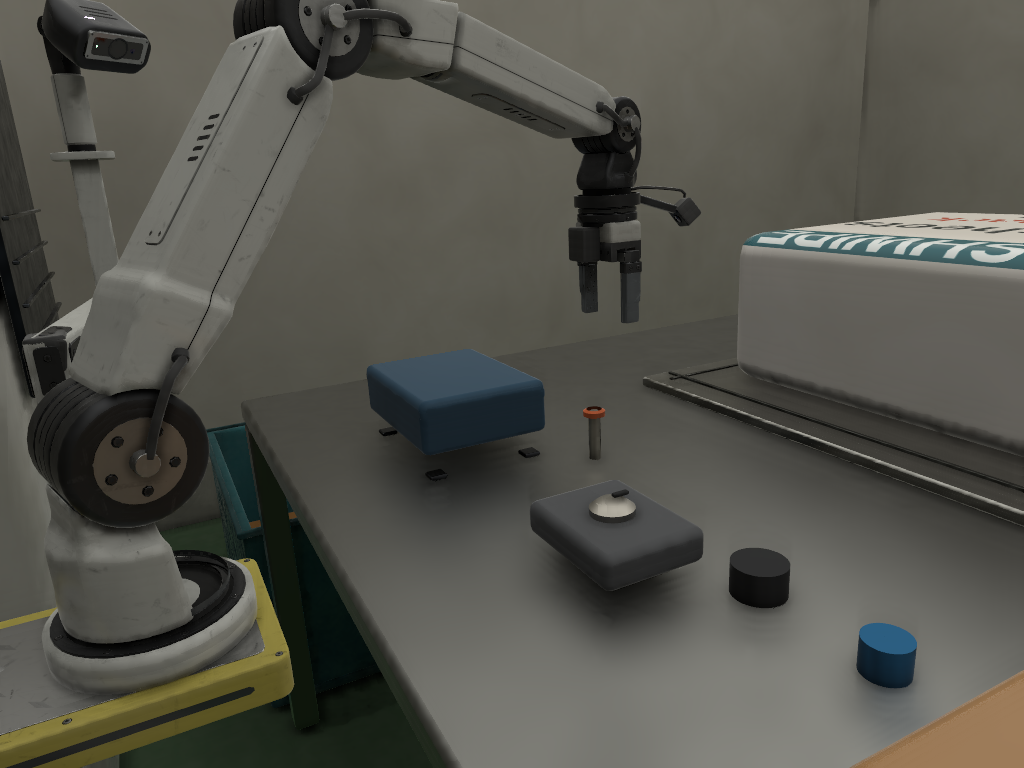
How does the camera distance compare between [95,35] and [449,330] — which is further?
[449,330]

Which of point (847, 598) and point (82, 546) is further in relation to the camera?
point (847, 598)

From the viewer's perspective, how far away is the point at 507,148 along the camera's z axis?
10.816 feet

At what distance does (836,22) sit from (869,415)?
11.542 feet

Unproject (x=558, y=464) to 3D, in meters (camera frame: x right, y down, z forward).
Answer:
(0.076, 0.132, 1.227)

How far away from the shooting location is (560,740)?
638 millimetres

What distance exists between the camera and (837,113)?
413.9cm

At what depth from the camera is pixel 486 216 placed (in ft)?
10.905

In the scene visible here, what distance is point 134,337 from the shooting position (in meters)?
0.447

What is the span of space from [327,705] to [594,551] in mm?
1430

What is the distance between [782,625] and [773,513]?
265mm

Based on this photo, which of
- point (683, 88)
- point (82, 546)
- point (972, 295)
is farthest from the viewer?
point (683, 88)

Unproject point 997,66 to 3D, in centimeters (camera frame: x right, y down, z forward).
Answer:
(235.3, -153.9, 361.7)

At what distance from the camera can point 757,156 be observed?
155.49 inches

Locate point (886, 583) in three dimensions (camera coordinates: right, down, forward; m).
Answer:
(0.422, 0.225, 0.841)

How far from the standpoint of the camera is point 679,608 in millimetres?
816

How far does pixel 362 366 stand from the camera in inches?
126.70

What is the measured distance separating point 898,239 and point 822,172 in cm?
327.5

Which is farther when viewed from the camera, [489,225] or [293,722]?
[489,225]

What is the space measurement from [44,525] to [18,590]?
0.122 meters

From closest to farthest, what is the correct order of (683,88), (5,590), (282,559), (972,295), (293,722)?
(972,295) < (5,590) < (282,559) < (293,722) < (683,88)

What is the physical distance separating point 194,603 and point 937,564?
2.635ft

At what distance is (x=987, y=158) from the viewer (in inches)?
146.93
